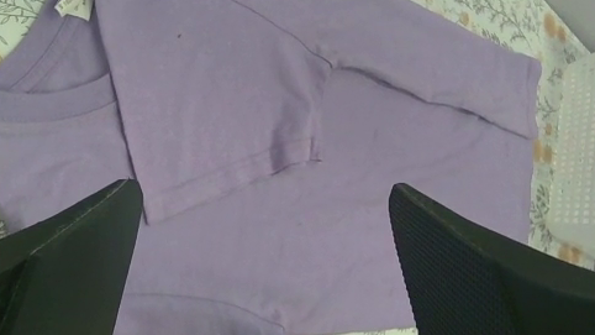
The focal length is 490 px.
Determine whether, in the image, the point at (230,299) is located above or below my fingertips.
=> Below.
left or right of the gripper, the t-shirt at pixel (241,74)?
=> Left.
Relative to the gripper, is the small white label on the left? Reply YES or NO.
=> YES.
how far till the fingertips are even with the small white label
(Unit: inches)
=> 7.5in.
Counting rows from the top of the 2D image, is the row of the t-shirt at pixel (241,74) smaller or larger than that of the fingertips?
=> Smaller.
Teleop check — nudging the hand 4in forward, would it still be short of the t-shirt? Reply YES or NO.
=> YES.
